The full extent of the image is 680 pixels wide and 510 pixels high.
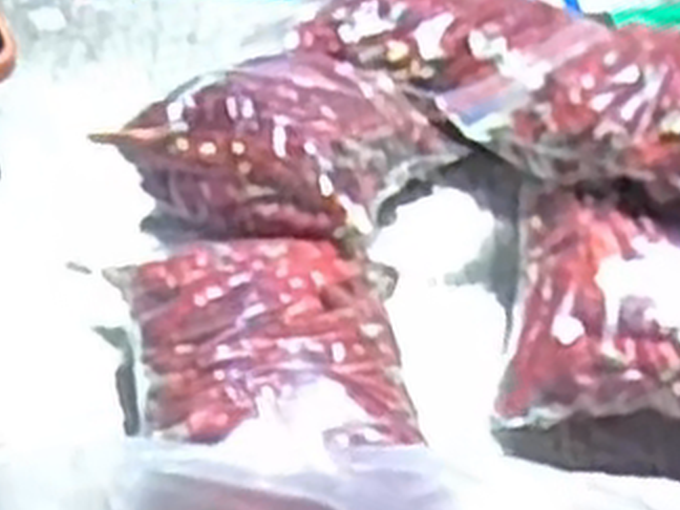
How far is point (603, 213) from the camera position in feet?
1.391

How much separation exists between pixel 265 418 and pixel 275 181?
8.0 centimetres

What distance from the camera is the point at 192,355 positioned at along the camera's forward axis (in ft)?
1.221

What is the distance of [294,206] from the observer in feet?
1.339

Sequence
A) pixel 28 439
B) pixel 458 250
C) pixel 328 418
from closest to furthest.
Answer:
pixel 328 418 < pixel 28 439 < pixel 458 250

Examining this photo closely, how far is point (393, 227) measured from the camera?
47.8 centimetres

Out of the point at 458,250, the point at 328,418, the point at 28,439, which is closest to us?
the point at 328,418

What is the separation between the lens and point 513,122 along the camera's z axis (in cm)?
42.8

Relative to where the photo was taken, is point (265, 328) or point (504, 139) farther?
point (504, 139)

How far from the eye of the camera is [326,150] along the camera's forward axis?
41.0 centimetres

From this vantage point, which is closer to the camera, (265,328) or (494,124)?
(265,328)

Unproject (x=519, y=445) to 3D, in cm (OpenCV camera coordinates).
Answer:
(5.1, 5.5, 41.9)

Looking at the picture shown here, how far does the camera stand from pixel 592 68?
0.432 m

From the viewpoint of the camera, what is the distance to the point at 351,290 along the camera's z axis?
392 mm

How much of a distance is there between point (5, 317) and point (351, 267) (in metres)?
0.110

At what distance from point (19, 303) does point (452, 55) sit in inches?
6.48

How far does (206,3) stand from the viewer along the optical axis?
554 mm

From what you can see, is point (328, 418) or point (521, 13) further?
point (521, 13)

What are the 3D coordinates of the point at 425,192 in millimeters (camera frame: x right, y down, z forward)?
(29, -22, 494)

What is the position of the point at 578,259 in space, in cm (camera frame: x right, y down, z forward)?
(6.7, 0.1, 41.5)

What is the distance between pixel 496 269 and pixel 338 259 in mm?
90

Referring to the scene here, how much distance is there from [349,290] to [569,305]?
0.064 meters

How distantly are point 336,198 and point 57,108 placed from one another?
5.70 inches
